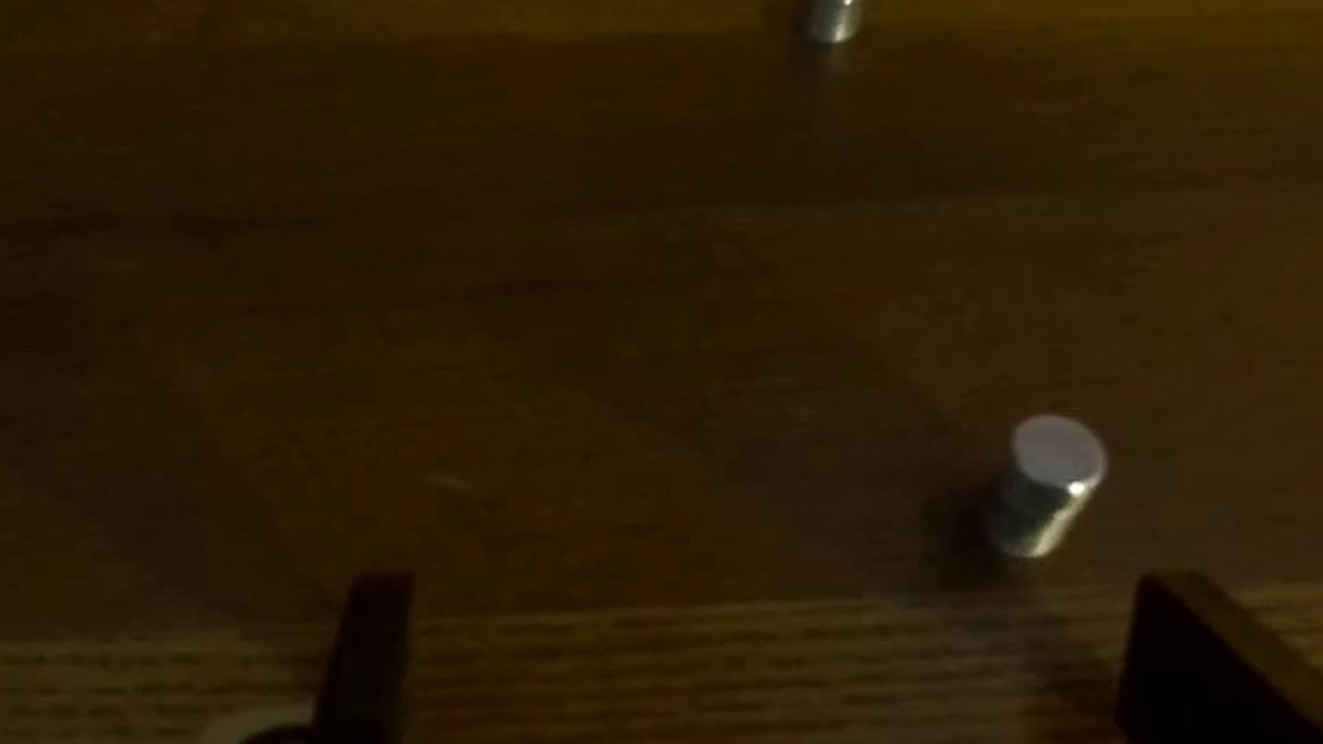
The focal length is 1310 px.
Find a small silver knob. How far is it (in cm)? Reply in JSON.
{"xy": [1059, 462], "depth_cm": 16.6}
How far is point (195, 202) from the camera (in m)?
0.226
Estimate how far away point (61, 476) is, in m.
0.183
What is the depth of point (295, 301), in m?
0.204
